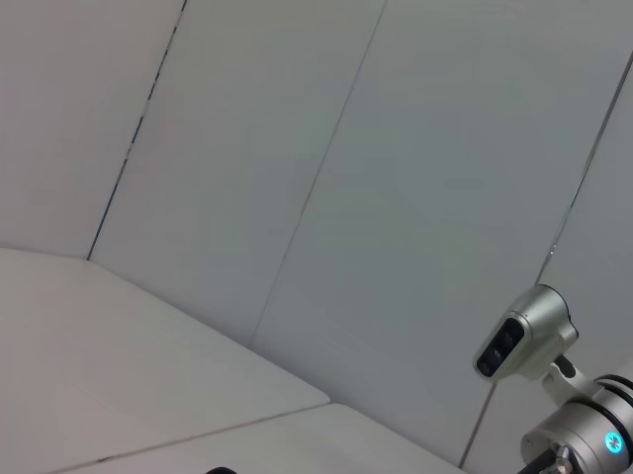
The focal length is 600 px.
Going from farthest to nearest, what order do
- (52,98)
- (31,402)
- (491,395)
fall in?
(52,98)
(491,395)
(31,402)

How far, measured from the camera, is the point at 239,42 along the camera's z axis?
1093mm

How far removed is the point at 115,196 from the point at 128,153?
0.09m

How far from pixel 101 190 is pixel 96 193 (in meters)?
0.01

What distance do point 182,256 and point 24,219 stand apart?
26.6 cm

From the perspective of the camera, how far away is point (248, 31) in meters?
1.09

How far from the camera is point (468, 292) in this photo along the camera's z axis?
0.87 metres

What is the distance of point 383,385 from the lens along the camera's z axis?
0.90 meters

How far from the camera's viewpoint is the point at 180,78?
1.14 metres

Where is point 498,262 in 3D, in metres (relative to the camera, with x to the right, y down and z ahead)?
(0.267, 0.030, 0.857)

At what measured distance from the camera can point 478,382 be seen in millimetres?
849

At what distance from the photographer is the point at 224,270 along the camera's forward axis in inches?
41.19

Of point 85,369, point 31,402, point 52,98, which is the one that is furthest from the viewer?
point 52,98

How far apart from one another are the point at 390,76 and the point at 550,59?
236mm

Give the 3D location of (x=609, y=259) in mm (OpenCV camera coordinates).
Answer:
(393, 24, 798)

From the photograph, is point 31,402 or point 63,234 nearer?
point 31,402

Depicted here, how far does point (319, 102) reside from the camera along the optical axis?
1.01 metres

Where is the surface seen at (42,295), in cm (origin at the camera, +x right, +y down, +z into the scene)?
(-37.1, 7.6, 84.1)

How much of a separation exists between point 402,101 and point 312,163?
0.18m

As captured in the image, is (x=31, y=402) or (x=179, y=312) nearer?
(x=31, y=402)

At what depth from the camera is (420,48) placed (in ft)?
3.11

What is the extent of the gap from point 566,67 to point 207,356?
0.65 metres

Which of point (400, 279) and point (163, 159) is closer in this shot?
point (400, 279)
